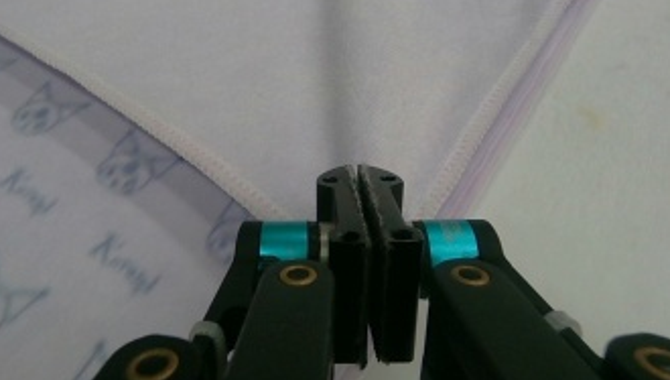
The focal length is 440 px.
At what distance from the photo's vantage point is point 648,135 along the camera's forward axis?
162 millimetres

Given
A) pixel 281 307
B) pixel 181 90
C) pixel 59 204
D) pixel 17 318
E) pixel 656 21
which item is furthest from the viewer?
pixel 656 21

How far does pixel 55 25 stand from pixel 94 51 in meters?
0.03

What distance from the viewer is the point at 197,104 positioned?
0.555 ft

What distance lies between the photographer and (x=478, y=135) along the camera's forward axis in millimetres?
155

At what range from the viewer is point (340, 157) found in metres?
0.15

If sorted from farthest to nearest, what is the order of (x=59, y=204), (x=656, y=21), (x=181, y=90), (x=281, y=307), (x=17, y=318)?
(x=656, y=21) → (x=181, y=90) → (x=59, y=204) → (x=17, y=318) → (x=281, y=307)

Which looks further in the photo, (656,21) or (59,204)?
(656,21)

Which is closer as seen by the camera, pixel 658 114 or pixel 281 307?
pixel 281 307

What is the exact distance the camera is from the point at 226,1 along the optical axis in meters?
0.20

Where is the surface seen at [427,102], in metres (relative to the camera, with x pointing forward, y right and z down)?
(0.163, 0.033, -0.032)

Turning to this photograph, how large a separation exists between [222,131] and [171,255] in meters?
0.05

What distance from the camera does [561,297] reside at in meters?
0.13

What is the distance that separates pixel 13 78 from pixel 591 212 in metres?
0.23

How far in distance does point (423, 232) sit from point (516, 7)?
0.16 metres

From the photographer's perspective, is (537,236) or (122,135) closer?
(537,236)

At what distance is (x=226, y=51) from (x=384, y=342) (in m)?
0.15

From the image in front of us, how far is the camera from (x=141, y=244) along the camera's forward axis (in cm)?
13.9

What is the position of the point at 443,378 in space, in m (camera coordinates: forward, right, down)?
(0.071, 0.017, 0.030)

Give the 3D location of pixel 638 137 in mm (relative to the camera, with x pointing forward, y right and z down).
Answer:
(161, 107, -19)

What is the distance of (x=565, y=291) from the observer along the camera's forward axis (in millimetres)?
130

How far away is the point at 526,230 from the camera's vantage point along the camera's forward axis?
0.14m

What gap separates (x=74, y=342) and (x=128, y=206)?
46 mm
